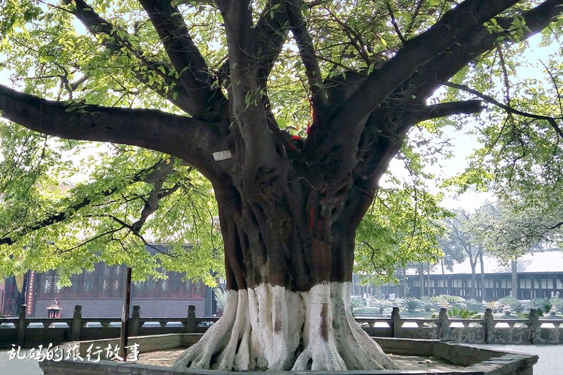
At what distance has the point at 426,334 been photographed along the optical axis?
20109 millimetres

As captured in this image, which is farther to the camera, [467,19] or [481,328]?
[481,328]

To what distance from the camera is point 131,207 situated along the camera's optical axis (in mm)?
15891

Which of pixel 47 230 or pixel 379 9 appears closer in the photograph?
pixel 379 9

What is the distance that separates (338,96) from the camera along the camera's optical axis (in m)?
8.94

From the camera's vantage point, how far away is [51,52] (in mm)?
9719

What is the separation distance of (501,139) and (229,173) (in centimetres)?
728

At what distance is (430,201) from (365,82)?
7.37 meters

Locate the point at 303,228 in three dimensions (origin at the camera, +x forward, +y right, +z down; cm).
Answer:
(827, 34, 64)

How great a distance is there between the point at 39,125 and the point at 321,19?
4386mm

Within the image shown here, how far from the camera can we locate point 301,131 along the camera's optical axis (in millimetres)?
10719

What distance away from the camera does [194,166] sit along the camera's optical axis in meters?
8.91

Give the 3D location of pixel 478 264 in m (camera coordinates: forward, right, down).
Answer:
(51.12, 18.90, 7.39)

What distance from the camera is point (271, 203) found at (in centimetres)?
805

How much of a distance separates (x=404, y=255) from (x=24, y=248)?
11.6m

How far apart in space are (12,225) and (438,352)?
10877mm

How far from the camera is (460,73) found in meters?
11.2

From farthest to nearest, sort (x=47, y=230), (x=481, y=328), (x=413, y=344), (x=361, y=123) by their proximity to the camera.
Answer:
(x=481, y=328)
(x=47, y=230)
(x=413, y=344)
(x=361, y=123)

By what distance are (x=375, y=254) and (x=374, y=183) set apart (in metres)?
5.55

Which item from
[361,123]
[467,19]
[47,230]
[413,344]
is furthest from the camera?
[47,230]

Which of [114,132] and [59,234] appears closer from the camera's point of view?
[114,132]

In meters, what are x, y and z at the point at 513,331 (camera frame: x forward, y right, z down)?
(21.70, 9.43, 5.88)

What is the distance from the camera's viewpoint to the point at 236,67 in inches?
263
